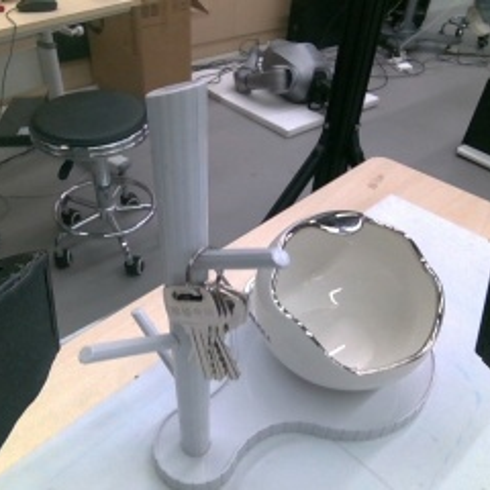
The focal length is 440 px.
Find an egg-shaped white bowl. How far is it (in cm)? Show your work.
Pixel: (348, 307)
Edges: (310, 381), (386, 227)
Span in the image = √((386 - 310)² + (381 - 227)²) = 172 px
Actual span ≈ 13.1 cm
Depth = focal length × actual span / span in the image = 440 × 13.1 / 172 = 33.5 cm
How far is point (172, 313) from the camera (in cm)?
19.1
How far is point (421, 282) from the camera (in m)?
0.330
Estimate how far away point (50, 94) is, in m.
1.728
